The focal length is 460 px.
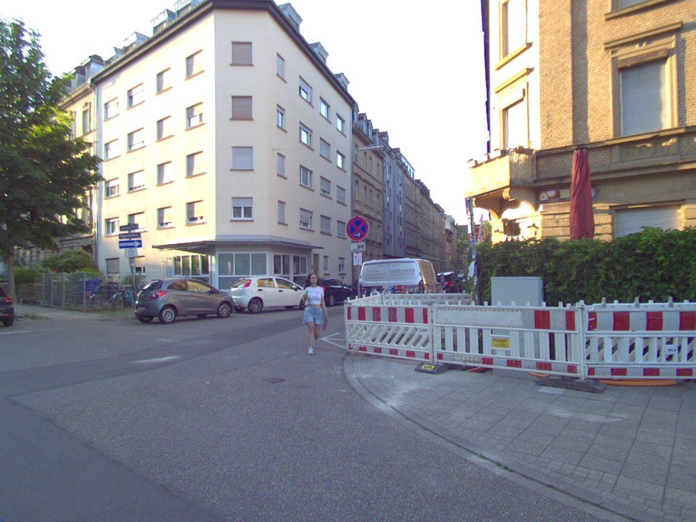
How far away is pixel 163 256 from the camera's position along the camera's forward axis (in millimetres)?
28268

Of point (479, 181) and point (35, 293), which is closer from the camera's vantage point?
point (479, 181)

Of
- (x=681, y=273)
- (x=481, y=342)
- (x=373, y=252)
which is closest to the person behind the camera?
(x=681, y=273)

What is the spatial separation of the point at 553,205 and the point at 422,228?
66.3 metres

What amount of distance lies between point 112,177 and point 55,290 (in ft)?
44.4

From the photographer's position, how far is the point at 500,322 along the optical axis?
683 centimetres

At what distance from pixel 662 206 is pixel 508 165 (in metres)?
4.13

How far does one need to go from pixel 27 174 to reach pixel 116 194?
62.5ft

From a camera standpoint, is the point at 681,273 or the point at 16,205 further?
the point at 16,205

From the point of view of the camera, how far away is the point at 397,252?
195 ft

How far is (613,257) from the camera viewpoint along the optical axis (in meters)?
7.11

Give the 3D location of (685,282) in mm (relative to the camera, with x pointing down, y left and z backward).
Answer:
(289, -4675, -6576)

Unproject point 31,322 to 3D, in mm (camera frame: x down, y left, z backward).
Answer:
(2196, 11639, -16236)

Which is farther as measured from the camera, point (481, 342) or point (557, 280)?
point (481, 342)

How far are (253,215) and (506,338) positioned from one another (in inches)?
798

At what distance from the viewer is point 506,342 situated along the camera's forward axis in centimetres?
675

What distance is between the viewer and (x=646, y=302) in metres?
6.06

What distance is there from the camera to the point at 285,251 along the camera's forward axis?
89.6 ft

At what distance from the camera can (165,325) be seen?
14567 millimetres

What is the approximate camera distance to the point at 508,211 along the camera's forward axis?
1593 cm

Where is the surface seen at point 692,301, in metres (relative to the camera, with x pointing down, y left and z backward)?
(0.52, -4.46, -6.15)

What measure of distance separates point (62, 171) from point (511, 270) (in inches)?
700

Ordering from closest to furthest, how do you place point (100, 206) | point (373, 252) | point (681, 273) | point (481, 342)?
1. point (681, 273)
2. point (481, 342)
3. point (100, 206)
4. point (373, 252)
